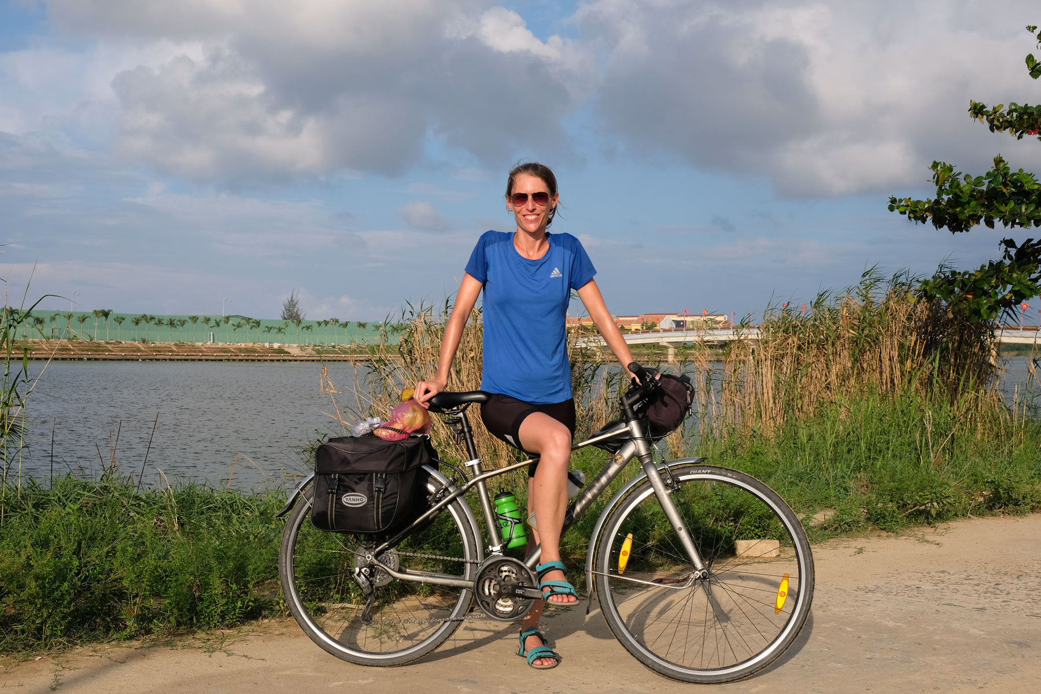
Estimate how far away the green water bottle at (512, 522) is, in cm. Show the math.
Opposite edges: (502, 489), (516, 547)
True size ≈ 25.7 cm
Size in pixels = √((516 − 502)² + (547 − 489)²) = 60 px
Focal length ≈ 860 px
Distance = focal length × true size ÷ size in pixels = 860 × 25.7 ÷ 60 = 368.4 cm
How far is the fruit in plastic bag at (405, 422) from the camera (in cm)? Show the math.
Opposite edges: (372, 432), (429, 417)
True size ≈ 25.4 cm
Size in pixels = √((429 − 372)² + (432 − 417)²) = 59 px
Distance = focal length × true size ÷ size in pixels = 860 × 25.4 ÷ 59 = 370.2 cm
